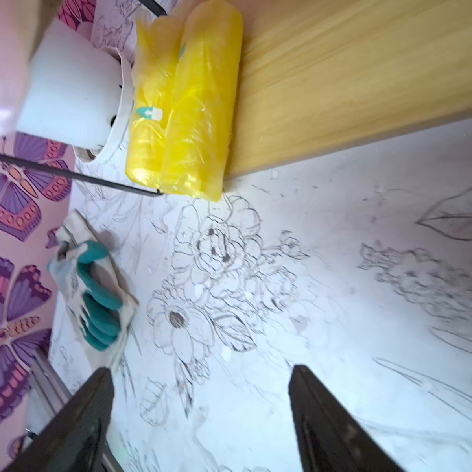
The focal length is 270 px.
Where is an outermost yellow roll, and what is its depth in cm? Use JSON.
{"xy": [200, 123], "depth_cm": 19.1}
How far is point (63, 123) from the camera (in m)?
0.343
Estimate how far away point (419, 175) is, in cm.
14.6
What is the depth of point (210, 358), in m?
0.235
